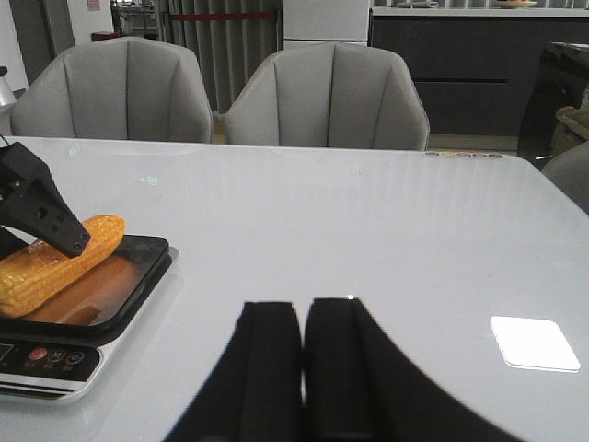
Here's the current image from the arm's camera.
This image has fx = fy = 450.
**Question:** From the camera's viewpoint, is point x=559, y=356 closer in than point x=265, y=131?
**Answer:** Yes

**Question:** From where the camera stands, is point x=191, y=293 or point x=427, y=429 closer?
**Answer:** point x=427, y=429

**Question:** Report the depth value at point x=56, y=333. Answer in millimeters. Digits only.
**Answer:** 349

